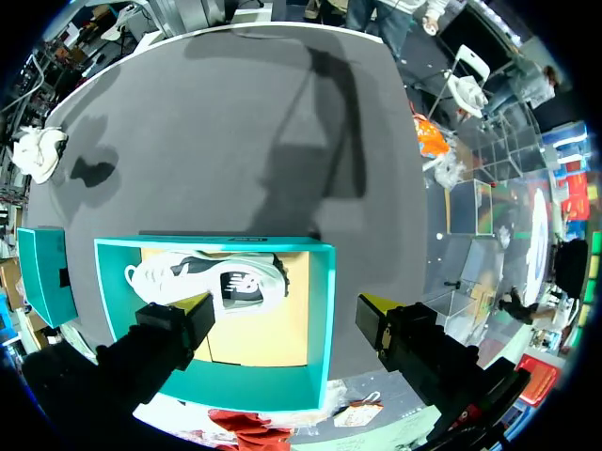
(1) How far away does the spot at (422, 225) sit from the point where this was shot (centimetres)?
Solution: 39.4 centimetres from the camera.
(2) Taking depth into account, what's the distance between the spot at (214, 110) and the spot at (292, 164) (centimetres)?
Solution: 21.2 centimetres or so.
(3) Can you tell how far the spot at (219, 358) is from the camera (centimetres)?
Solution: The depth is 34.1 centimetres.
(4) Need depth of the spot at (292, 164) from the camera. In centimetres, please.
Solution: Somewhere near 36.6 centimetres.
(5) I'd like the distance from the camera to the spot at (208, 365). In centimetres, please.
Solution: That's 32.8 centimetres.
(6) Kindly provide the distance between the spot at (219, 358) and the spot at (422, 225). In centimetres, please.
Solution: Best guess: 54.8 centimetres.
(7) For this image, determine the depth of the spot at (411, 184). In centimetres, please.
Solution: About 39.1 centimetres.
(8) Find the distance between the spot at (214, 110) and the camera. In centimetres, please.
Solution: Around 35.1 centimetres.
